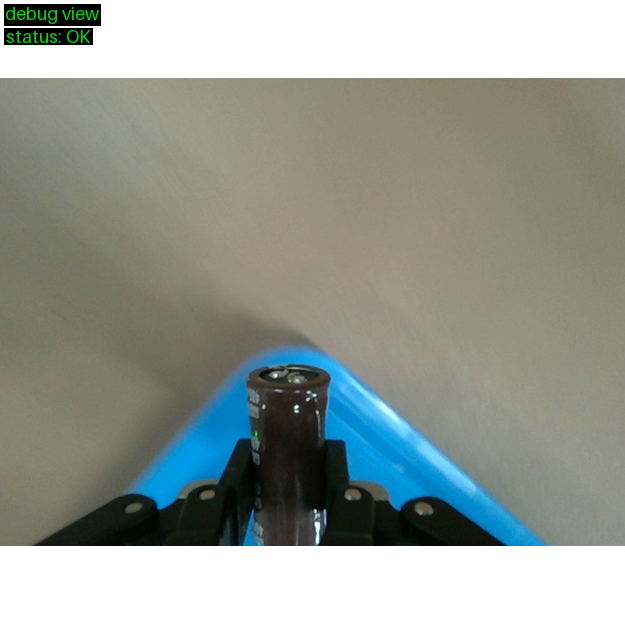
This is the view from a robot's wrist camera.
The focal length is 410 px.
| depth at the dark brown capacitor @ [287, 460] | 14.0 centimeters |
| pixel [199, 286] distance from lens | 21.4 centimeters |
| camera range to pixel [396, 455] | 21.8 centimeters |
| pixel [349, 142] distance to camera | 21.6 centimeters |
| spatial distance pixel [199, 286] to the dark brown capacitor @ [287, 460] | 11.0 centimeters |
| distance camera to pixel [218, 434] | 19.1 centimeters |
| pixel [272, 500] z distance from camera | 14.4 centimeters |
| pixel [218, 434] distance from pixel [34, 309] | 11.4 centimeters |
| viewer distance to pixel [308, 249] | 21.9 centimeters |
